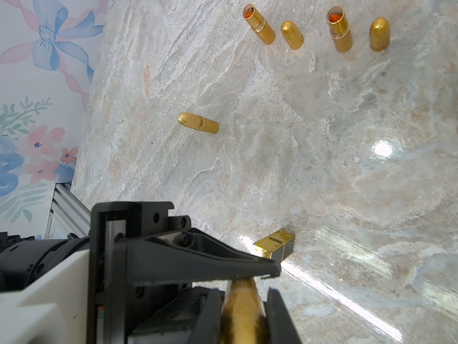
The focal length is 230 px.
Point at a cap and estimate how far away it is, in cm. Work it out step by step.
Location: (244, 321)
Edges: (220, 327), (268, 327)
Size in the image = 268 - 220 = 48 px
Actual size ≈ 1.5 cm
Depth = focal length · actual size / size in the image = 230 · 1.5 / 48 = 7.2 cm
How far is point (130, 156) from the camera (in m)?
0.464
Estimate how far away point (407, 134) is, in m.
0.239
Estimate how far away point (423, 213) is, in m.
0.232
